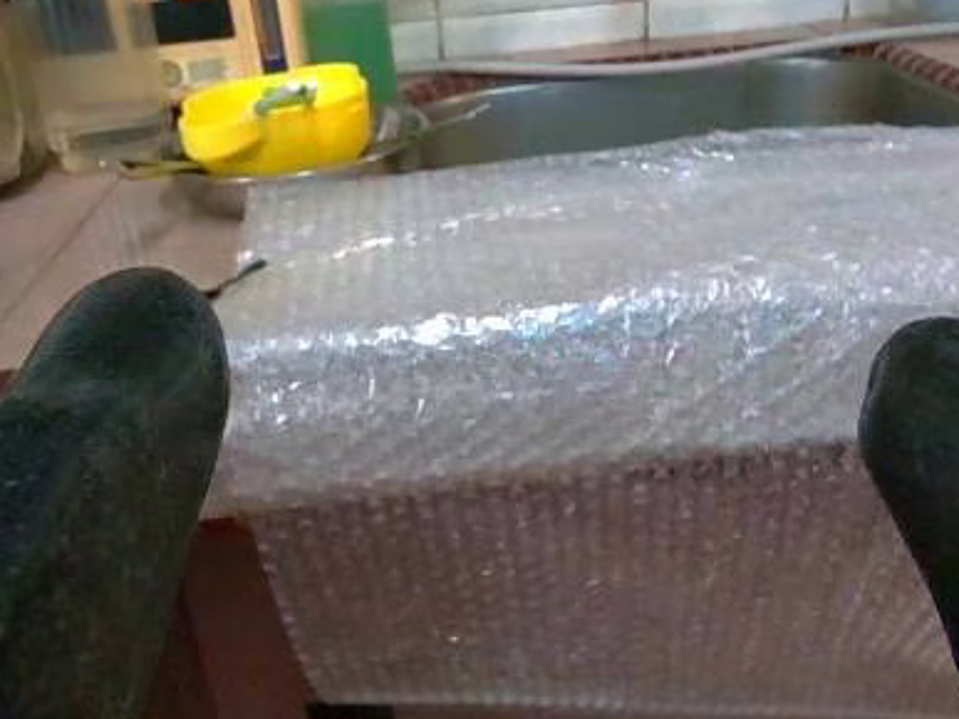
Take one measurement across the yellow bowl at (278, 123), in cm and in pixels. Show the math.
Real size ≈ 10.5 cm
Edges: (184, 141), (369, 107)
Apparent size = √((369 − 184)² + (141 − 107)²) = 188 px
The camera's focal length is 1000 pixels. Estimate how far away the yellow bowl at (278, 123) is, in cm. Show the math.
Depth = focal length × real size ÷ apparent size = 1000 × 10.5 ÷ 188 = 55.9 cm
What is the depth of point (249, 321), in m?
0.408
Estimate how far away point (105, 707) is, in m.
0.072
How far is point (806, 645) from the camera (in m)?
0.488
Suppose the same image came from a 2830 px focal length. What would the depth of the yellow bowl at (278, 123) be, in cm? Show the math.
Depth = focal length × real size ÷ apparent size = 2830 × 10.5 ÷ 188 = 158.1 cm
